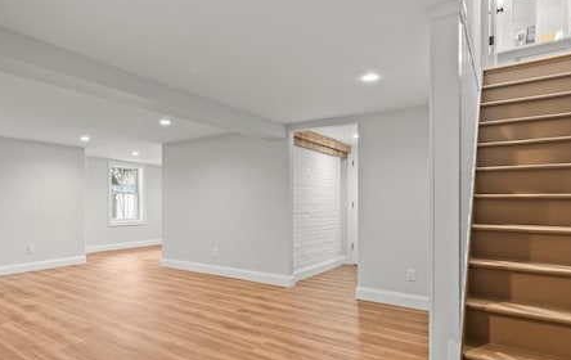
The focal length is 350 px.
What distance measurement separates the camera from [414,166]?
4.51 metres

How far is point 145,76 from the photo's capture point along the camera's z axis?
3060mm

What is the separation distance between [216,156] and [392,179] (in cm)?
290

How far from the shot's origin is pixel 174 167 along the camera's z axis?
6.50 metres

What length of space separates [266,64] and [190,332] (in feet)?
8.24

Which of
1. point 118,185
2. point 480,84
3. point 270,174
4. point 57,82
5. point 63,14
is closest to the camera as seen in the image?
point 63,14

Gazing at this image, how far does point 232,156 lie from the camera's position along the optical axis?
5.85 meters

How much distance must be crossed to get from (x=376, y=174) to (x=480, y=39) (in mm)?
1739

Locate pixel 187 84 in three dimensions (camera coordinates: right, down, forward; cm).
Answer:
(-96, -90, 335)

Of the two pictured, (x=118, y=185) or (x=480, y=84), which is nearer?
(x=480, y=84)

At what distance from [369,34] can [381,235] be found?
2756 millimetres

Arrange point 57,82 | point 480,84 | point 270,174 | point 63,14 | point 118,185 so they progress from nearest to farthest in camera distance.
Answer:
1. point 63,14
2. point 57,82
3. point 480,84
4. point 270,174
5. point 118,185

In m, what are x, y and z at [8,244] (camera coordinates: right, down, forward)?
(-4.91, 1.14, 5.54)

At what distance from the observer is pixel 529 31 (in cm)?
674

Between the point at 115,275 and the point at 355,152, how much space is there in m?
5.21

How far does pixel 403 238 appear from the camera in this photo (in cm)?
451

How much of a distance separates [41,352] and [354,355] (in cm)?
258

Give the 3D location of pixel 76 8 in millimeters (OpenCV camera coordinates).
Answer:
(-1223, -995, 1997)

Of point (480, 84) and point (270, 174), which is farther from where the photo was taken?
point (270, 174)

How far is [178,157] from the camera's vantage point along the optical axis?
6.46 meters

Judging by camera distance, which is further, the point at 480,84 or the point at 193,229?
the point at 193,229

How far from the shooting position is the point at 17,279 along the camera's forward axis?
16.7 feet

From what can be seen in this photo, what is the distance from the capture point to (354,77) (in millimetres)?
3430
